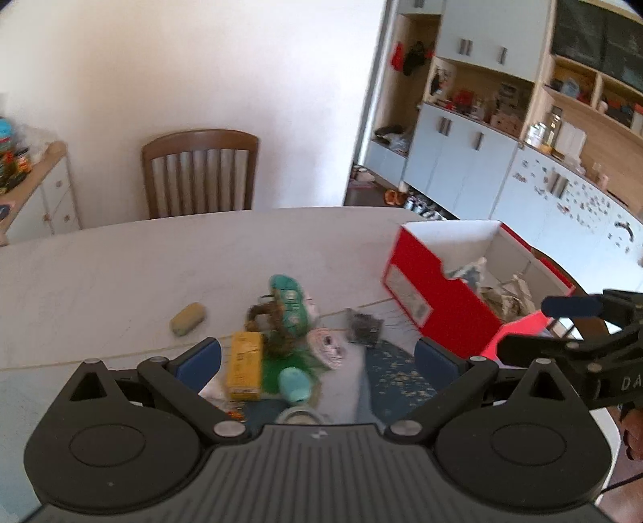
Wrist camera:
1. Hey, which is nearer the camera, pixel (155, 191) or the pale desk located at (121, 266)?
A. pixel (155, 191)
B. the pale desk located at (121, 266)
B. the pale desk located at (121, 266)
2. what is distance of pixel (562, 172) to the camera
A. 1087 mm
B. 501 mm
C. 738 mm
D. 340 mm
A. 1087 mm
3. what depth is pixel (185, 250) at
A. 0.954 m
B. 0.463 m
B. 0.463 m
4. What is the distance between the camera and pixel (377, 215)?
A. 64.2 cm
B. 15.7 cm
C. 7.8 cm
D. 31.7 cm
A. 64.2 cm
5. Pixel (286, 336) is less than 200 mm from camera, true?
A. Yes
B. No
B. No
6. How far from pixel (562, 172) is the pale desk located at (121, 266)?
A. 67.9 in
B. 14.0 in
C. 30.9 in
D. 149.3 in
A. 67.9 in
